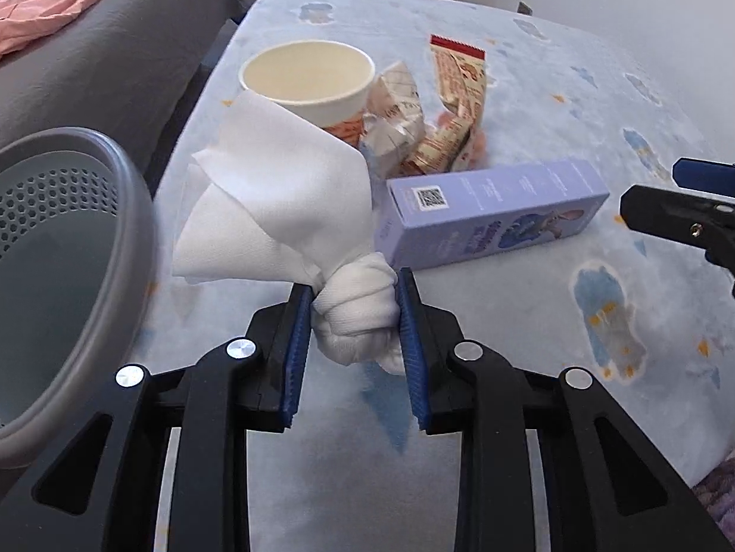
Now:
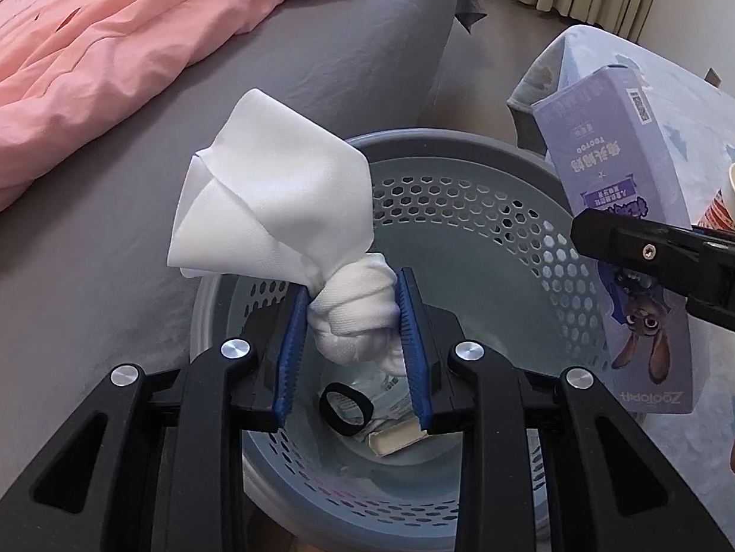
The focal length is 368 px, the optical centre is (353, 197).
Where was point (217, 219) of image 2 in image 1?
moved
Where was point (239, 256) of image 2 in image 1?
moved
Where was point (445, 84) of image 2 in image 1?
hidden
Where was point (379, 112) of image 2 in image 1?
hidden
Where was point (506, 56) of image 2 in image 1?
hidden
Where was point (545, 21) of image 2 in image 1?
hidden
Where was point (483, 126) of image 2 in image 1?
hidden
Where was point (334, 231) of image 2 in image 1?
moved
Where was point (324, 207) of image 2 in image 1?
moved
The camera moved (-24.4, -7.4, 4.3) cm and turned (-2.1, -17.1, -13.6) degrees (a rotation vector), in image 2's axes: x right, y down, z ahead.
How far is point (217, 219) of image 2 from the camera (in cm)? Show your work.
In image 1: it moved, so can't triangulate
Estimated depth ≈ 9.4 cm
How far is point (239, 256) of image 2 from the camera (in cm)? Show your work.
In image 1: it moved, so can't triangulate
Estimated depth ≈ 9.5 cm
